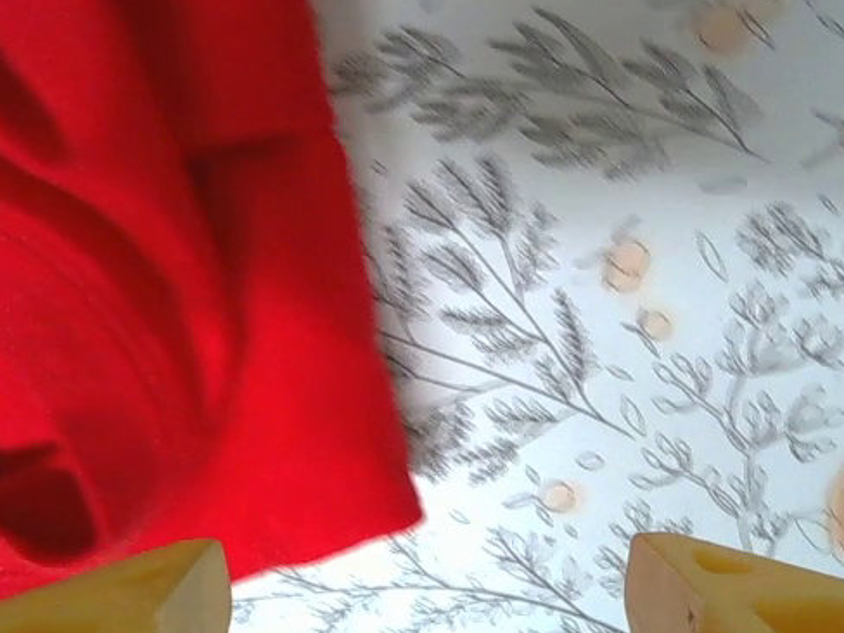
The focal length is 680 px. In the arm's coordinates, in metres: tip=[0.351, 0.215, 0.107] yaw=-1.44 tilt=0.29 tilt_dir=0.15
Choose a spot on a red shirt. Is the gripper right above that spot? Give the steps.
Red shirt: at (121, 358)
Where the gripper would land: (425, 393)
Gap right in the image: about -0.059 m
Gap up in the image: about 0.021 m
Image right, in the arm's axes = (cos(yaw), sin(yaw)) = (cos(-1.44), sin(-1.44)) = (0.130, -0.991)
Image up, in the arm's axes = (-sin(yaw), cos(yaw)) = (0.991, 0.130)
Move = gap right * image right + gap up * image up = -0.059 * (0.130, -0.991) + 0.021 * (0.991, 0.130) = (0.013, 0.061) m
Goal = tip + move = (0.351, 0.215) + (0.013, 0.061) = (0.364, 0.276) m
Distance to move = sqrt(0.013^2 + 0.061^2) = 0.062 m
Lined up (within 0.02 m)? 0.062 >= 0.02, so no
